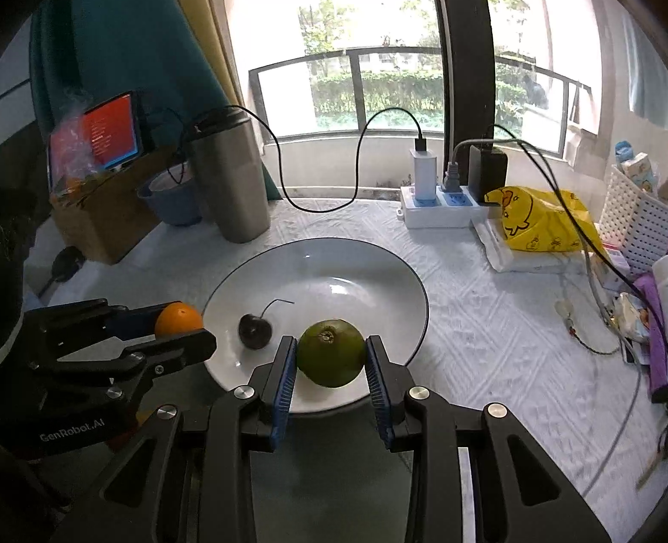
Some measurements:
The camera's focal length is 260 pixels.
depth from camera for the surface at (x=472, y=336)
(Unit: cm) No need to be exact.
18
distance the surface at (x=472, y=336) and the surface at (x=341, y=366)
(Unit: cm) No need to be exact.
13
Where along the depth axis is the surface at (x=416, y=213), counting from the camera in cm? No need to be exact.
30
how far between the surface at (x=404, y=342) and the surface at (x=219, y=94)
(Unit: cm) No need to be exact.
37
